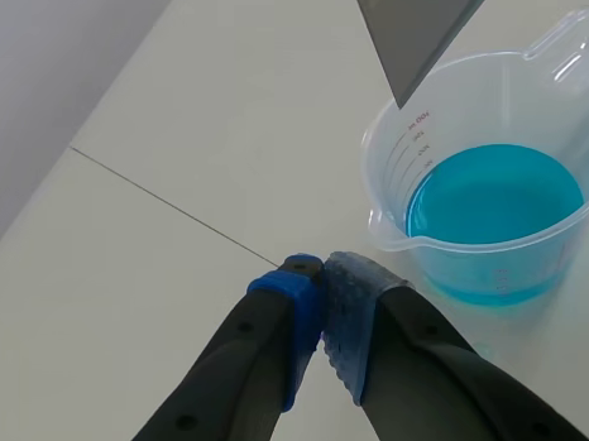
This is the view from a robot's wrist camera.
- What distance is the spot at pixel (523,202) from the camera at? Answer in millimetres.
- approx. 245 millimetres
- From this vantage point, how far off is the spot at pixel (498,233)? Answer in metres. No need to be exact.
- approx. 0.25 metres
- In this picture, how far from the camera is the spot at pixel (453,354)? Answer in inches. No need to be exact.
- approx. 3 inches
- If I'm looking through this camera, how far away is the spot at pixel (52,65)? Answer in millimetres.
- approx. 548 millimetres
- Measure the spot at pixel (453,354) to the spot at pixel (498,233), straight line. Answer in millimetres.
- approx. 178 millimetres
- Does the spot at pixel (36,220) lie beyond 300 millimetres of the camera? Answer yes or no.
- yes
